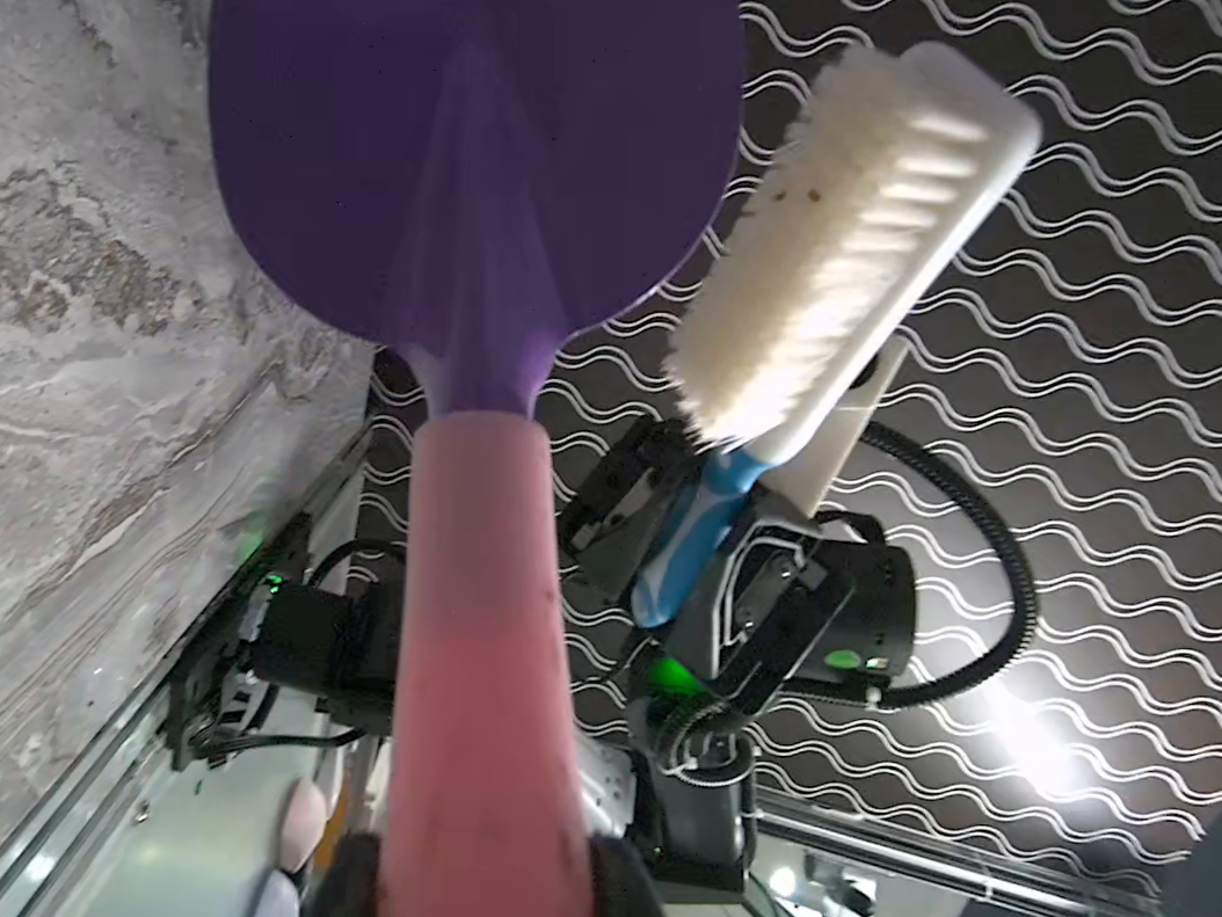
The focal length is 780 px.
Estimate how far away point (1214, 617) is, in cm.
72.6
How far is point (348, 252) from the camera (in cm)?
10.9
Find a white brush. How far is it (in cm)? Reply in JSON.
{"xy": [849, 234], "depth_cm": 15.1}
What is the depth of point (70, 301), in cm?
25.7
